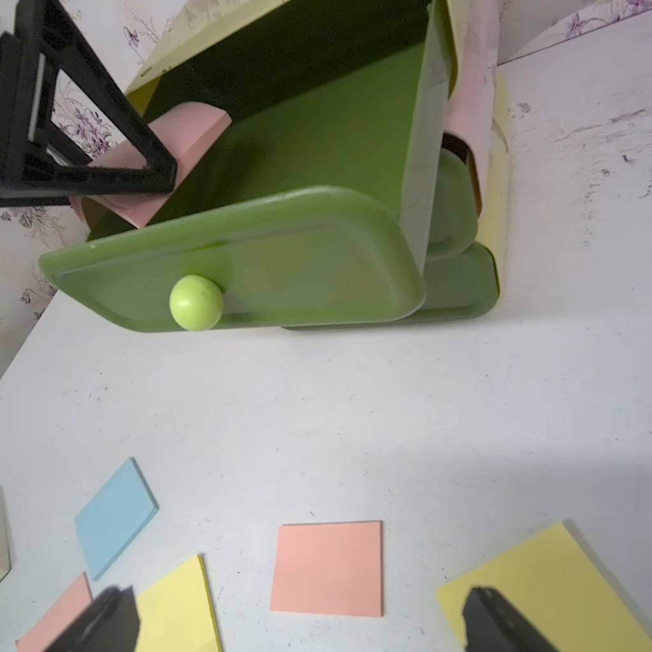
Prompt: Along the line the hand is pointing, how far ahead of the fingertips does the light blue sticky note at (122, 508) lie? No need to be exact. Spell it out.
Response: two hundred thirty-six millimetres

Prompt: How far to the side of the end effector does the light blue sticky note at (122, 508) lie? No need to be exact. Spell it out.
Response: left: one hundred fifty-seven millimetres

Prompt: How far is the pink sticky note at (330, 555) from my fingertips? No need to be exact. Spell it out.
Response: two hundred two millimetres

